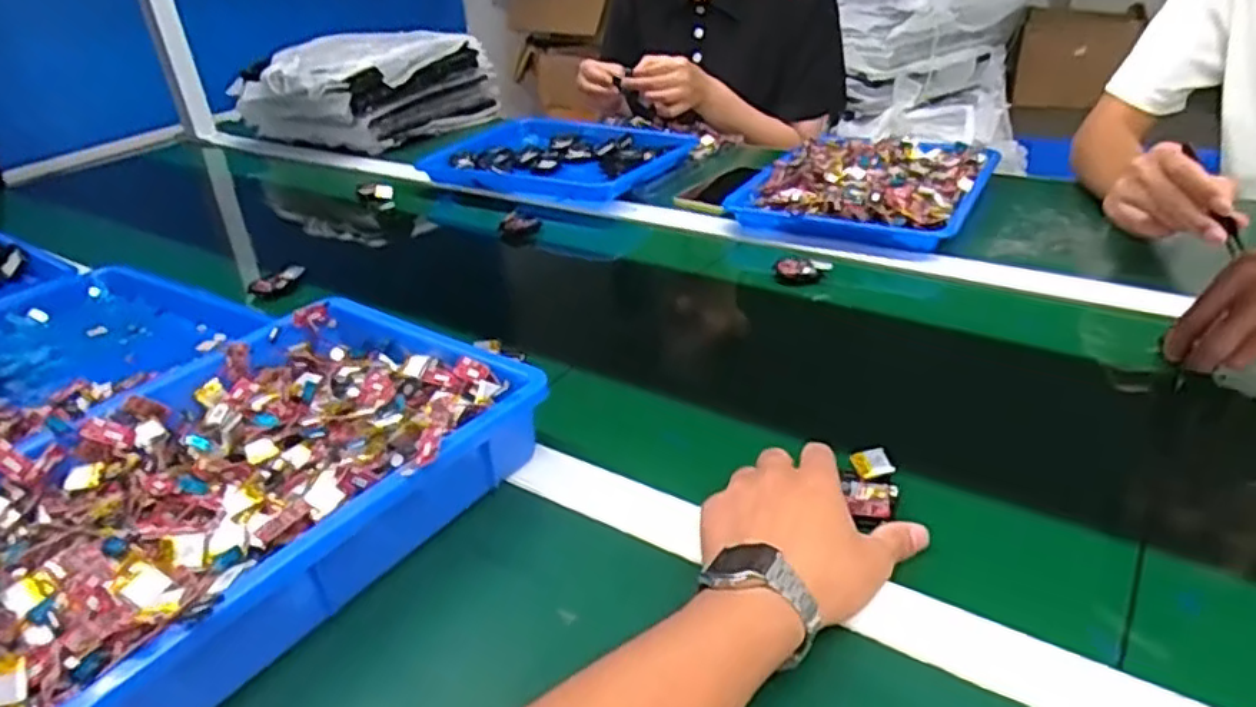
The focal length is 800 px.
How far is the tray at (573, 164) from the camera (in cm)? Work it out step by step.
Edge pixels: (416, 166), (696, 137)
Real size ~ 39.0 cm
Size in pixels = sqrt((696 - 416)**2 + (166 - 137)**2) = 281 px
Depth = focal length * real size / size in pixels = 800 * 39.0 / 281 = 111.0 cm
